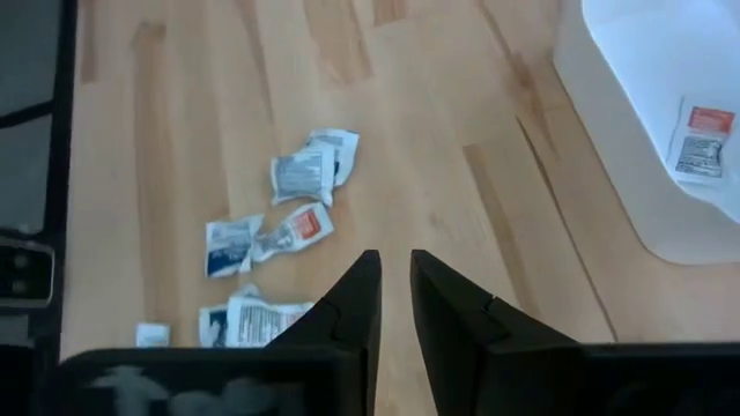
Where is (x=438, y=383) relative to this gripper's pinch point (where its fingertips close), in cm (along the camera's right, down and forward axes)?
(0.5, 2.0, -2.8)

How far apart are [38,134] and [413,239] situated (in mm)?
353

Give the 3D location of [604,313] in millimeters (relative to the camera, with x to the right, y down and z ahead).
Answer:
(140, 64, 220)

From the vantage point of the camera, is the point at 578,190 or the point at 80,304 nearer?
the point at 578,190

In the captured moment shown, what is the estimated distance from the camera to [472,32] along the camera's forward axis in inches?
11.74

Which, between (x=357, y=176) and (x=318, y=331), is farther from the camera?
(x=357, y=176)

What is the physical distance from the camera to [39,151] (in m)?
0.332

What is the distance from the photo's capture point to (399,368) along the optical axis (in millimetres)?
229

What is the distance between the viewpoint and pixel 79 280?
0.932ft

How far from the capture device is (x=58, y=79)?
0.359m

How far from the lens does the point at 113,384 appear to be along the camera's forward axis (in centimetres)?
3.3

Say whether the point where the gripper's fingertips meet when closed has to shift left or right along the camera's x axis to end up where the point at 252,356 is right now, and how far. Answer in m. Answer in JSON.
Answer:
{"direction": "left", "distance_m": 0.021}

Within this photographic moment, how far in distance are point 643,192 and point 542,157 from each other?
6.3 centimetres

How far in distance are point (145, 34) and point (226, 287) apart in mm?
268

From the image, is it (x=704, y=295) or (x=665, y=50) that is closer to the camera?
(x=704, y=295)

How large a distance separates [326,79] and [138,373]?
0.978 feet

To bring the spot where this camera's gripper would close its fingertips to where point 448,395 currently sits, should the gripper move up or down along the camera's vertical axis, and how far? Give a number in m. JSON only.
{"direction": "down", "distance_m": 0.020}

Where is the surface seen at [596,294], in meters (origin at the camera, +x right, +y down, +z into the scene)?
(0.137, 0.054, 0.224)

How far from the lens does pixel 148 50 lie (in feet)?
1.151

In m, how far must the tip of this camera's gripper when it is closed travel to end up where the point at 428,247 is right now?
0.144

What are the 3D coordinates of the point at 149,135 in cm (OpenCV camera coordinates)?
(-18.6, -5.9, 31.8)

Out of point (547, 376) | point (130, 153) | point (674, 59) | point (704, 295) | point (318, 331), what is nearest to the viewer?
point (547, 376)

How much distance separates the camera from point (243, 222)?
0.901 ft

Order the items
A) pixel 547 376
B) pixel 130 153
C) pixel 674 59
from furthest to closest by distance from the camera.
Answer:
1. pixel 130 153
2. pixel 674 59
3. pixel 547 376

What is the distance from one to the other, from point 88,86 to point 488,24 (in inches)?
14.28

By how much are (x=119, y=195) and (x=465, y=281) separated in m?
0.314

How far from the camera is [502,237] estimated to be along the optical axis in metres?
0.244
